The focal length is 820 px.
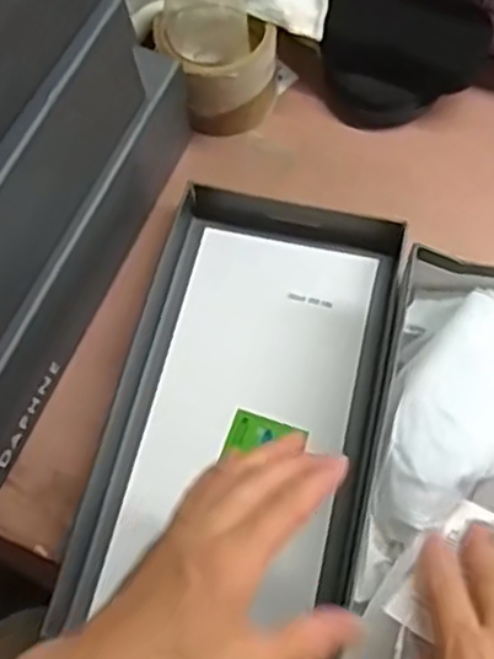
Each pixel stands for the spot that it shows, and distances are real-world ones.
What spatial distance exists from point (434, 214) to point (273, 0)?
0.195 m

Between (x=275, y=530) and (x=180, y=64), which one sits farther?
(x=180, y=64)

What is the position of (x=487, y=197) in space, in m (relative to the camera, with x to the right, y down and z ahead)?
(0.180, -0.099, 0.600)

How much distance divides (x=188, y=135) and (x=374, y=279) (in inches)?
7.22

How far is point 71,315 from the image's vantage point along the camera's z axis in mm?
564

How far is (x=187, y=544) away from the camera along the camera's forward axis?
1.242ft

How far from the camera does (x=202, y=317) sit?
58.3cm

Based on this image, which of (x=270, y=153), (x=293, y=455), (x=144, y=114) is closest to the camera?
(x=293, y=455)

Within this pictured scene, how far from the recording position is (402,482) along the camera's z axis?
45.3cm

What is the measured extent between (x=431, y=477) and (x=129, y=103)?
0.297m

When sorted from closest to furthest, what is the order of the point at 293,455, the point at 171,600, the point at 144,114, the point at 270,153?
the point at 171,600
the point at 293,455
the point at 144,114
the point at 270,153

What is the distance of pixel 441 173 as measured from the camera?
0.606 meters

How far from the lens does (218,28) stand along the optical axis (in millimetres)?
598

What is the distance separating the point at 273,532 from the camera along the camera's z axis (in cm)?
38.0

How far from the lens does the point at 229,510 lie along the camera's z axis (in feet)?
1.289

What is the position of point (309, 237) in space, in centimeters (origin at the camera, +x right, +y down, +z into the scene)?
(4.5, -6.6, 58.2)

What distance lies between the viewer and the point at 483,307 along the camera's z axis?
483 mm

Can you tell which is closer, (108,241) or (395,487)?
(395,487)

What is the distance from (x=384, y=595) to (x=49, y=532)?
21.5 centimetres

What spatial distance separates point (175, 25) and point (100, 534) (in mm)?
357

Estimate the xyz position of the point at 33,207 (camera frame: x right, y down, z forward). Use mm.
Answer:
(-119, -69, 457)

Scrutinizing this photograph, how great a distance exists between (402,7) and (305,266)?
21.8cm

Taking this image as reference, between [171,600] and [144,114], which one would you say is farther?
[144,114]
